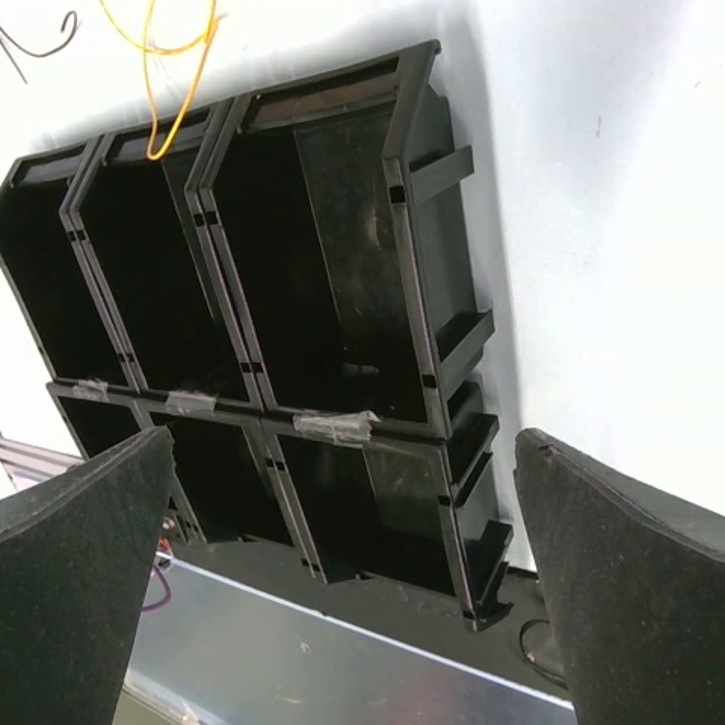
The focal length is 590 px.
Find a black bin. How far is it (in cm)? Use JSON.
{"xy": [325, 189], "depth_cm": 35.6}
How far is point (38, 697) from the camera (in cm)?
8.5
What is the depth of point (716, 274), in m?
0.27
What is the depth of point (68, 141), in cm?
46.7
